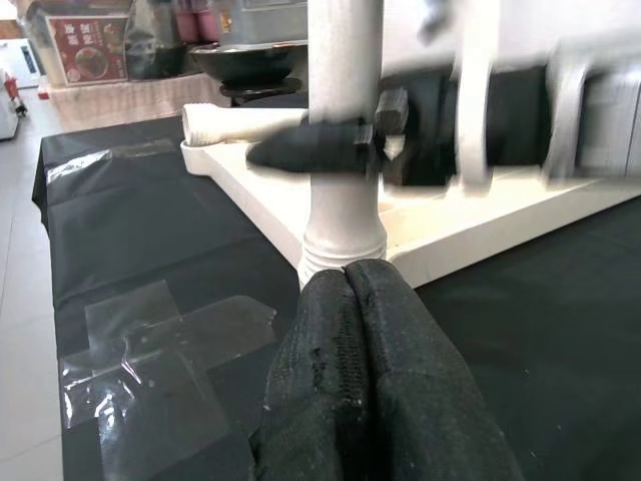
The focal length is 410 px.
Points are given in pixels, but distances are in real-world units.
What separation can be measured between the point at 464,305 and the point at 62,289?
291 mm

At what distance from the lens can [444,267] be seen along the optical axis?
0.952ft

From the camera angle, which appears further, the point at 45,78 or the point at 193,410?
the point at 45,78

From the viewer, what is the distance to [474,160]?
170 mm

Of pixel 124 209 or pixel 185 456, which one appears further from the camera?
pixel 124 209

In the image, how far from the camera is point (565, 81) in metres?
0.155

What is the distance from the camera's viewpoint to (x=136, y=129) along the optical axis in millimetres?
691

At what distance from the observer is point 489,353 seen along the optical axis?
23.7cm

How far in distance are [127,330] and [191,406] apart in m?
0.083

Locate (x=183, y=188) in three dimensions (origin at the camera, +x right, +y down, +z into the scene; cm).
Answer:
(-15.7, -5.8, 45.8)

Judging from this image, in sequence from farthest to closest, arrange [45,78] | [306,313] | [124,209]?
[45,78] → [124,209] → [306,313]

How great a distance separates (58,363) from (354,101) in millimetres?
227

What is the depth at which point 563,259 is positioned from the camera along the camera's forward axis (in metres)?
0.319

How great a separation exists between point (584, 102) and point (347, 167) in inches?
3.75

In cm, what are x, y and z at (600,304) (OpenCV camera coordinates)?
(18.4, 4.2, 27.2)

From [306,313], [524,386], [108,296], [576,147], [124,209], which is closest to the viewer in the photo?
[306,313]

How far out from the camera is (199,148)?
1.588ft

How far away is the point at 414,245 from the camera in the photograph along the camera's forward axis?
0.268m

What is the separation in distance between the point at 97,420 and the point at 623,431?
258mm

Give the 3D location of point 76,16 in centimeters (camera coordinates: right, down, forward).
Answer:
(-71.1, -64.4, 116.9)

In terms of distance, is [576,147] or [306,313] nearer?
[306,313]

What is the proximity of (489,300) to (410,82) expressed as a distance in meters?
0.164

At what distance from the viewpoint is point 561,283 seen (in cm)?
29.2
